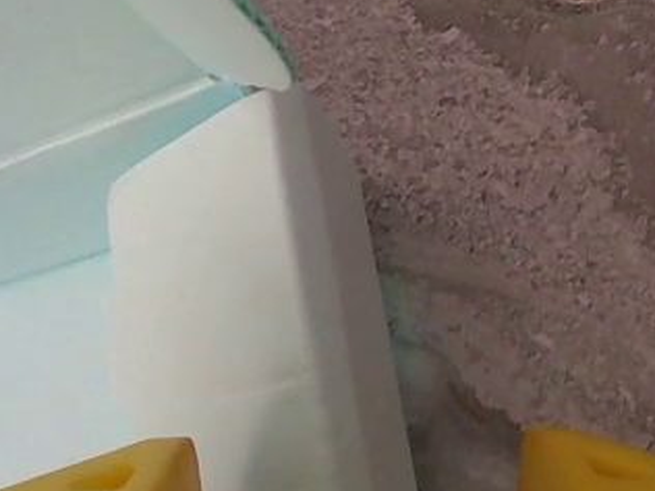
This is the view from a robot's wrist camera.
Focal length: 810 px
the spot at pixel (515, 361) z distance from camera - 13.6 cm
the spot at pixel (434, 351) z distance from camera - 14.3 cm
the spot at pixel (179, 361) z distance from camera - 11.2 cm
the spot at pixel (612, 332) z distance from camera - 13.0 cm
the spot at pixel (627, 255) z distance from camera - 13.0 cm
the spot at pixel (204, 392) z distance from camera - 10.9 cm
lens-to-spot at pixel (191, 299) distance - 11.2 cm
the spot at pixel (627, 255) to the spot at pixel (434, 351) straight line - 3.6 cm
